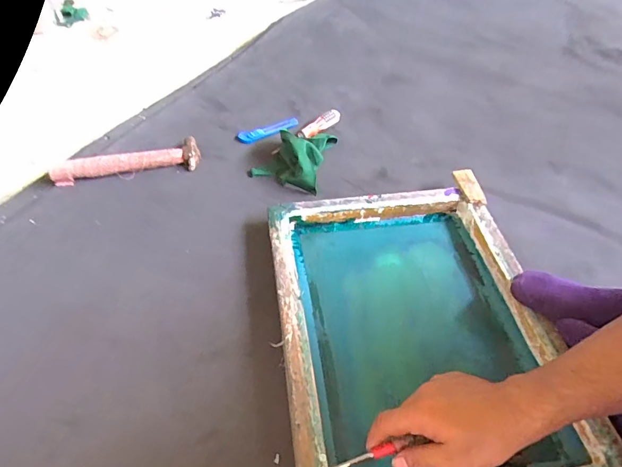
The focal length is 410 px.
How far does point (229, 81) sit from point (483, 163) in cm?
57.4

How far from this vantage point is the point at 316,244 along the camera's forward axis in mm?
654

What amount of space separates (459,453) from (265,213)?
0.438 meters

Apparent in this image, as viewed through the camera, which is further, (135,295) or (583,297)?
(135,295)

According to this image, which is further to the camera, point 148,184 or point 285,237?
point 148,184

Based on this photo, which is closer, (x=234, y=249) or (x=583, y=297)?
(x=583, y=297)

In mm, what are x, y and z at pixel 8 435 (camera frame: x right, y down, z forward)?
(-359, 240, 486)

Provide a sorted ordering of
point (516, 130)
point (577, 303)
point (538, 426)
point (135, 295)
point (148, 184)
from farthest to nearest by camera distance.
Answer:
point (516, 130) > point (148, 184) > point (135, 295) > point (577, 303) > point (538, 426)

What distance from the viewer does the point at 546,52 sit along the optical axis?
1066 mm

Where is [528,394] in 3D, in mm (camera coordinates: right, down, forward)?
(192, 142, 361)

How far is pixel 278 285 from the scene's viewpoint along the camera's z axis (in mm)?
581

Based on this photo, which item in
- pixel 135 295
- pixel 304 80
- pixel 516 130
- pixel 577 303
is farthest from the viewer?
pixel 304 80

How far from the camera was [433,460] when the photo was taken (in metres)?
0.375

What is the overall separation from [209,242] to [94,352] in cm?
22.8

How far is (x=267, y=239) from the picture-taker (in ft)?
2.134

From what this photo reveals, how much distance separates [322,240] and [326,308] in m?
0.121

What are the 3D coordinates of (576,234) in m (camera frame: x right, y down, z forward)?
(0.430, 0.001, 0.663)

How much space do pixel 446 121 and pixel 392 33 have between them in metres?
0.389

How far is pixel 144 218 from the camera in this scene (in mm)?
722

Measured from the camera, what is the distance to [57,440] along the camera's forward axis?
0.485 m

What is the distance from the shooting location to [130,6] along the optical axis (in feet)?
4.256

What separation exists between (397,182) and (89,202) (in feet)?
1.819

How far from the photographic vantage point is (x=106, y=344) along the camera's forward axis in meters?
0.567
